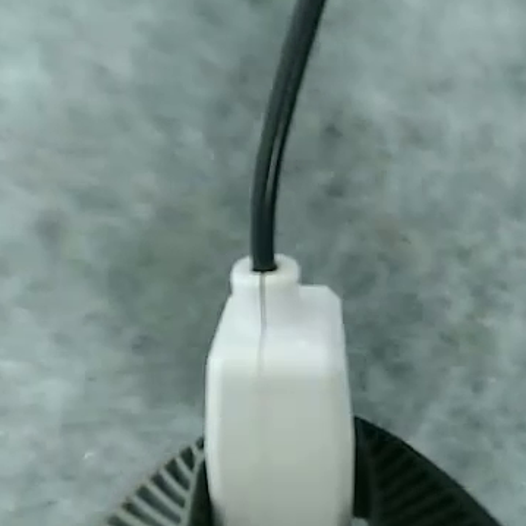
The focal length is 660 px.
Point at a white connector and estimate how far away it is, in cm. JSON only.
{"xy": [279, 408], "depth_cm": 10.6}
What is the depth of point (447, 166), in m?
0.135
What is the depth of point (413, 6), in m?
0.134
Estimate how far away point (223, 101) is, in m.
0.139
